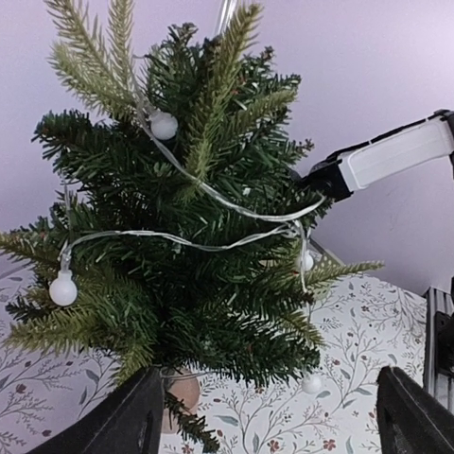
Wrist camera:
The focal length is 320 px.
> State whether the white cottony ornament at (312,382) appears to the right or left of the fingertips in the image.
right
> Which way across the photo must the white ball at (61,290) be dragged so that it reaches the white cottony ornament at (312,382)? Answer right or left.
right
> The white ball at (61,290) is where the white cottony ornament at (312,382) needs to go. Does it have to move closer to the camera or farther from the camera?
closer
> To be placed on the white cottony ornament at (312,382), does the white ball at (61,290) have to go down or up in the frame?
down
